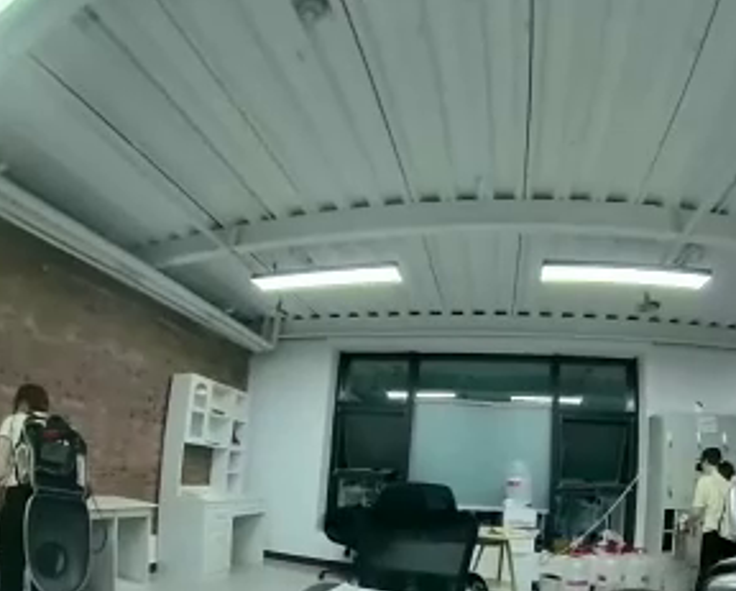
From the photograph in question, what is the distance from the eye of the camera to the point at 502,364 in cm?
423.6

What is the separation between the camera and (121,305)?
328.3cm

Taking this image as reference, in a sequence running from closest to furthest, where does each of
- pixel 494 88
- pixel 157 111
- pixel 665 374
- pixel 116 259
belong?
pixel 494 88 < pixel 157 111 < pixel 116 259 < pixel 665 374

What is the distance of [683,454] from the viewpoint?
2566 mm

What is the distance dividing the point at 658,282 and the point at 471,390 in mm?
2398

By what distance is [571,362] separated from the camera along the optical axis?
13.113 feet

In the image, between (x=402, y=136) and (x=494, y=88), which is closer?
(x=494, y=88)

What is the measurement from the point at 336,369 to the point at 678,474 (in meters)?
3.82

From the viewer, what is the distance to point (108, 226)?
3204 mm

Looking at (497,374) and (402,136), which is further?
(497,374)

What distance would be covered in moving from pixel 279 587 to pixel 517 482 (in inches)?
95.30

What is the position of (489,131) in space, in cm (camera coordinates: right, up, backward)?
(62.7, 91.9, -212.3)

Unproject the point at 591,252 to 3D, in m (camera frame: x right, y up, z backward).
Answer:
(1.703, 0.427, -2.835)

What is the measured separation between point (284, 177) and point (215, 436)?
8.642 feet

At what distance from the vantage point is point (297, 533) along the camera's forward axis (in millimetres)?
3617

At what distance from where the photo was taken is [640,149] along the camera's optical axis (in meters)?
1.94

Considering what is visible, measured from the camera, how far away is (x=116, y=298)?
127.71 inches

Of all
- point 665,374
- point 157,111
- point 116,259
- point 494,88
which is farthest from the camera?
point 665,374

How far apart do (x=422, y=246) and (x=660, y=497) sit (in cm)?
302.9

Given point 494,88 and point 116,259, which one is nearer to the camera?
point 494,88

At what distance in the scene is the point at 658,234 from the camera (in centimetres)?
214.1

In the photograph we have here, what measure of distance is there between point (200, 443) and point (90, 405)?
1.12 meters

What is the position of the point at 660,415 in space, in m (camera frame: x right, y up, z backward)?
(2.661, -0.918, -2.830)
